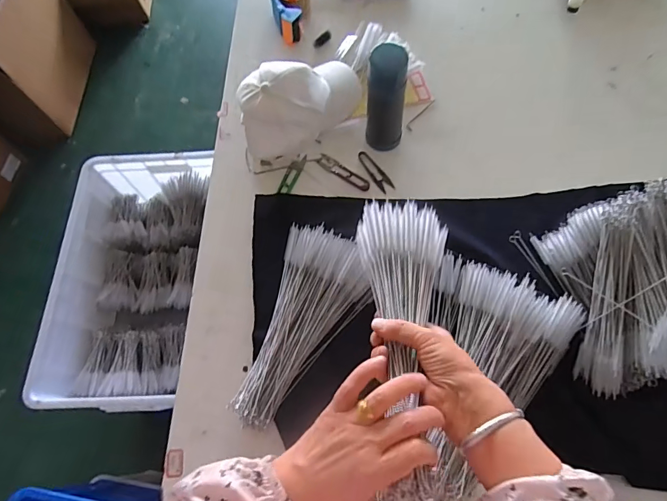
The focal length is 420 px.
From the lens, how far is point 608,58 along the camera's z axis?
86.5 centimetres

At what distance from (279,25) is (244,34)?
8.4 centimetres

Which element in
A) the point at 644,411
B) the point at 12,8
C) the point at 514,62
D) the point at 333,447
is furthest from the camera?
the point at 12,8

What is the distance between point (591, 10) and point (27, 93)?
5.917 ft

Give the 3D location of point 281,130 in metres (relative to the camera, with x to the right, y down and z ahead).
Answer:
(-0.094, -0.217, 0.763)

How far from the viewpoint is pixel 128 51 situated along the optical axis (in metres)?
1.857

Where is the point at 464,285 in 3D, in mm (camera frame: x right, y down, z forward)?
(211, 57, 669)

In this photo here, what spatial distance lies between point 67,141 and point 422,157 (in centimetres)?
152.9

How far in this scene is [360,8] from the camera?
96.4cm

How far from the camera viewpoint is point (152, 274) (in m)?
1.103

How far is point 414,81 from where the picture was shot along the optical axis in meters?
0.871

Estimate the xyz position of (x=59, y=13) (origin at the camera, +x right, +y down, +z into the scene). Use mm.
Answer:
(-1035, -898, 1624)

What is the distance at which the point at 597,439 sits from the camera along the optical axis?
0.594m

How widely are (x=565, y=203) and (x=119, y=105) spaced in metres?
1.756

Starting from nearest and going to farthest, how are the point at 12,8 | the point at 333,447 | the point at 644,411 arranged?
the point at 333,447 < the point at 644,411 < the point at 12,8

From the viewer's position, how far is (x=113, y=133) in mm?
1753

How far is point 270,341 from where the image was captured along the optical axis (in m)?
0.656

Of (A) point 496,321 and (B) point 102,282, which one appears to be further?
(B) point 102,282

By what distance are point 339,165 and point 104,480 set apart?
95.5 centimetres

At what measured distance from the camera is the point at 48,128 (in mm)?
1623

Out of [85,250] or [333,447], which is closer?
[333,447]

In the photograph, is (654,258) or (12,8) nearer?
(654,258)

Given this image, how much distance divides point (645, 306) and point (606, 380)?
11.6 cm
